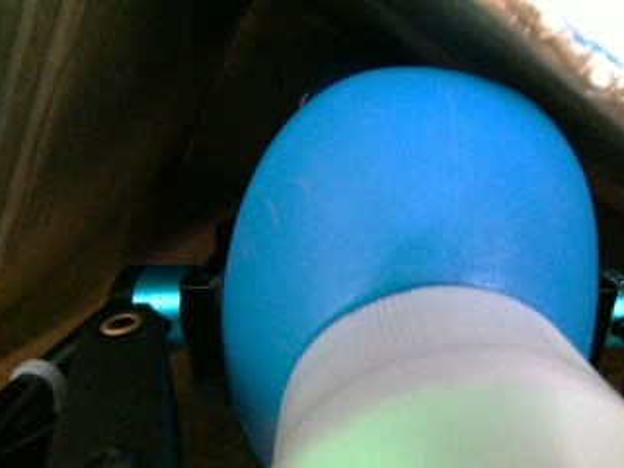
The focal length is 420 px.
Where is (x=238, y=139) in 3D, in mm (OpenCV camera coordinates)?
(-35, -46, 210)

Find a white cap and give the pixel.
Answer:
(459, 389)

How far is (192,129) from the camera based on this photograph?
20.2cm

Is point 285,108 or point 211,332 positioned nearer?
point 211,332

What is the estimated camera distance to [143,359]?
0.08m

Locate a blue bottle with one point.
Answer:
(416,184)

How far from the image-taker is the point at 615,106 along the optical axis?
0.164 ft

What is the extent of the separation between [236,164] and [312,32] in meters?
0.07

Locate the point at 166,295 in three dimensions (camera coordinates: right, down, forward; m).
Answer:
(-0.033, 0.014, 0.100)

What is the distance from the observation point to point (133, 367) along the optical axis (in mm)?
76

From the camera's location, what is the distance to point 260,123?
0.677ft

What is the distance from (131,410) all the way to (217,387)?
38 millimetres

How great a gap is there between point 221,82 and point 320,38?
5.0cm

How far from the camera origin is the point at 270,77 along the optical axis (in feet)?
0.65

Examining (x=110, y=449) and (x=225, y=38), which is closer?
(x=110, y=449)

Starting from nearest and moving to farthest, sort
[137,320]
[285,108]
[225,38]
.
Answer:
[137,320]
[225,38]
[285,108]

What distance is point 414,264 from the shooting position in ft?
0.23

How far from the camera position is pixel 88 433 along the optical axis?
0.208 feet
